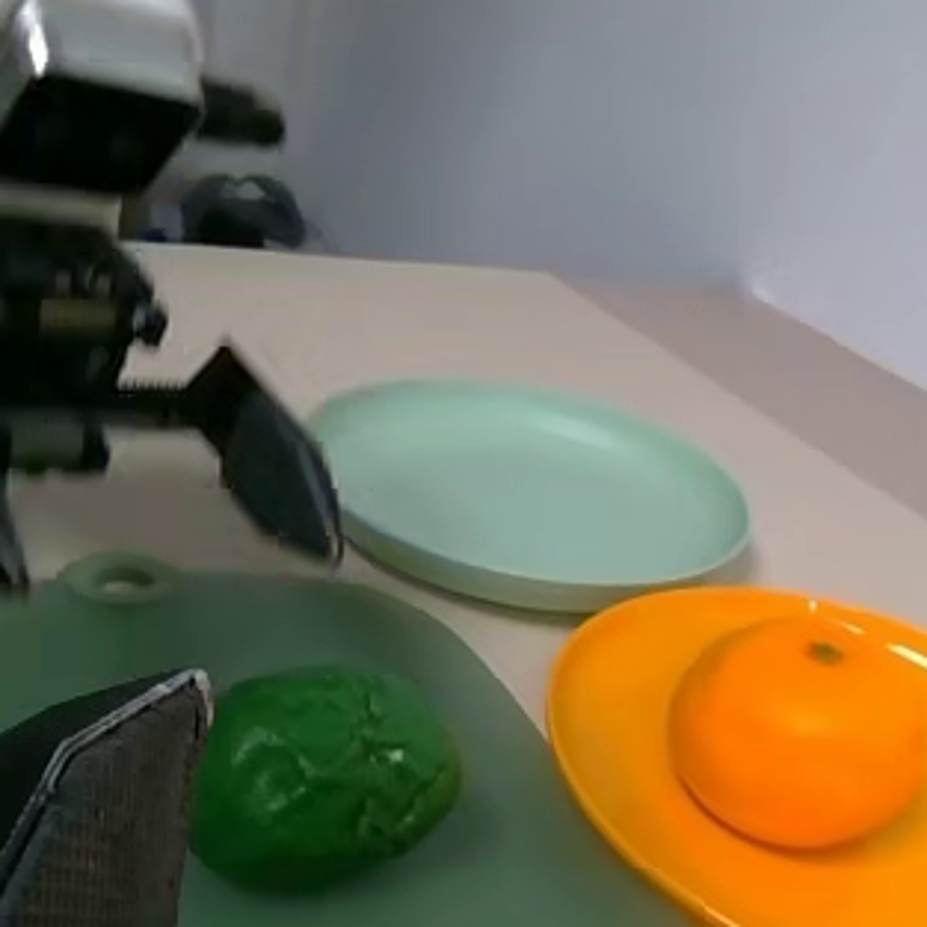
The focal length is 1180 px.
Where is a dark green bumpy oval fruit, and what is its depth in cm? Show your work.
Location: (327, 777)
Edges: (327, 667), (327, 884)
Span in pixels = 884 − 667 = 217 px
Actual span ≈ 5.0 cm
Distance from the camera = focal length × actual span / span in pixels = 1180 × 5.0 / 217 = 27.2 cm
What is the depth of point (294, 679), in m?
0.275
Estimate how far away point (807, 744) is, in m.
0.323
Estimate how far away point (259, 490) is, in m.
0.329
